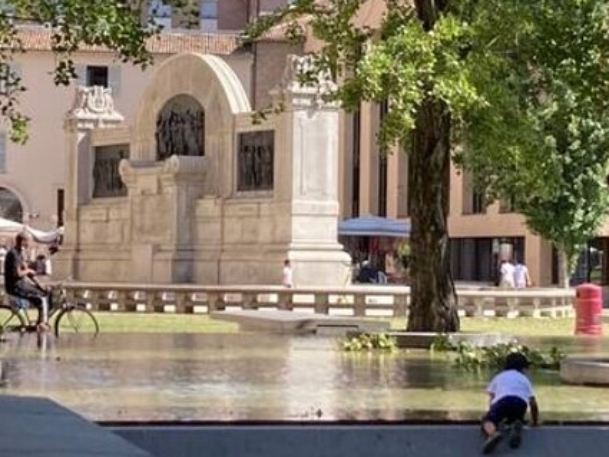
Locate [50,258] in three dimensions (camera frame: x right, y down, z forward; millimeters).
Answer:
(-7827, 926, 51392)

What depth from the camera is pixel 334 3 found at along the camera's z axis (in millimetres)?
25850

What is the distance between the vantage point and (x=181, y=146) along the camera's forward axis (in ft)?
143

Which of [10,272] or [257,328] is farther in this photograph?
[257,328]

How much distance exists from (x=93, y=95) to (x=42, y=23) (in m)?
31.8

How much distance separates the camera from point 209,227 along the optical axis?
41.8m

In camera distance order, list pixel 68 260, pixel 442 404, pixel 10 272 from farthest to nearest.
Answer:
1. pixel 68 260
2. pixel 10 272
3. pixel 442 404

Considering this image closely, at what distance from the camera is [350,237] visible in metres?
73.8

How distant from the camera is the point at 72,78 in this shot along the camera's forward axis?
18928 millimetres

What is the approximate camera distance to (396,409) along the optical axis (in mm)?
15454

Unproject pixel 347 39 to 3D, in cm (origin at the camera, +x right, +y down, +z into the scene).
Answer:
(65, -287, 2505)

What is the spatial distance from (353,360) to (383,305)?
15476 mm

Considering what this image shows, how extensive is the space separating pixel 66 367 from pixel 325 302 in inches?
673

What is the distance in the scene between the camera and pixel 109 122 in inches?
1927

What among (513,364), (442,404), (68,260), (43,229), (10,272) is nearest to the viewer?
(513,364)

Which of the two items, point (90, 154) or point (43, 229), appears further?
point (43, 229)

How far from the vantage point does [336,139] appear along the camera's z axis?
39.7m

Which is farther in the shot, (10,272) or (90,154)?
(90,154)

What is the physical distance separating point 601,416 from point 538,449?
365 centimetres

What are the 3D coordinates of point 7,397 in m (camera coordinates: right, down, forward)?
(-2.24, 1.27, 12.60)

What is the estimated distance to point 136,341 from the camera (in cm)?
2706

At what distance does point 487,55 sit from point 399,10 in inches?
86.0

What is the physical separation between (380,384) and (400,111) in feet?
16.1
